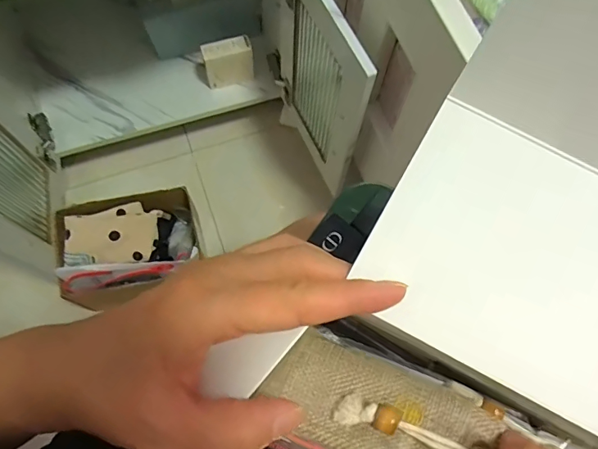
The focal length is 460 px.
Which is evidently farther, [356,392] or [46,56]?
[46,56]

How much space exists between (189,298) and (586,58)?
0.553ft

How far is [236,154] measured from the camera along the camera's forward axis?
920mm

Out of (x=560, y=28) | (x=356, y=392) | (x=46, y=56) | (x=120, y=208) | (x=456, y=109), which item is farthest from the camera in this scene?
(x=46, y=56)

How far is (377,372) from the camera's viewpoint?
0.23 meters

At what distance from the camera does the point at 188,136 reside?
883 millimetres

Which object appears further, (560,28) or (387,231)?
(387,231)

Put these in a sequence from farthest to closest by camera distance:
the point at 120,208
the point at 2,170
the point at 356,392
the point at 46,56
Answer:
the point at 46,56, the point at 120,208, the point at 2,170, the point at 356,392

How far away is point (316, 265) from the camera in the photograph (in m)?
0.20

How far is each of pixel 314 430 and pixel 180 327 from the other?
84mm

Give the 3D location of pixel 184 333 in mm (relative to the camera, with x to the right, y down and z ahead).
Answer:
(-44, 42, 179)

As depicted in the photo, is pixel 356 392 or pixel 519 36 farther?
pixel 356 392

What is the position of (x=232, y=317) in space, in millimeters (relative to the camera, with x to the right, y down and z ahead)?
(-26, 36, 181)

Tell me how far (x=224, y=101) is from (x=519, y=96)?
0.72m

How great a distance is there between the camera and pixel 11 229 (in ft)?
2.33

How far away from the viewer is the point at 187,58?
0.84 m

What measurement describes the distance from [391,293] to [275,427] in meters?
0.07

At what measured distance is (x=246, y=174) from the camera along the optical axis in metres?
0.95

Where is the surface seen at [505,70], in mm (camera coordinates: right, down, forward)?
(77, -58, 173)

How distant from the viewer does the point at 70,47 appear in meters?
0.84

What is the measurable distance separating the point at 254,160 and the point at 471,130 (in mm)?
775

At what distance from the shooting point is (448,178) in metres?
0.20

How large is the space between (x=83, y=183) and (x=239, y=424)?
787 mm
